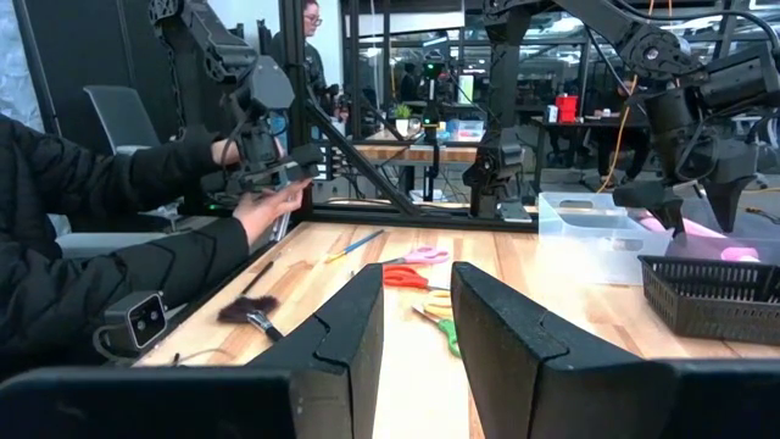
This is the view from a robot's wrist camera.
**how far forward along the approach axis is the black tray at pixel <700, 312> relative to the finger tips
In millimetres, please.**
Roughly 250 millimetres.

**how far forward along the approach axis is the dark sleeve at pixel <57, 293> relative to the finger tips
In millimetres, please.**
Roughly 246 millimetres.

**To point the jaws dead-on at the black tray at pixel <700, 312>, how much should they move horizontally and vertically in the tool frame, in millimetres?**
309 millimetres right and 177 millimetres down.

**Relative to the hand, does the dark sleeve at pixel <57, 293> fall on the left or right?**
Left.

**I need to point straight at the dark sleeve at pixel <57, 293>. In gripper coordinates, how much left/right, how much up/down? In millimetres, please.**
340 millimetres left and 152 millimetres down.

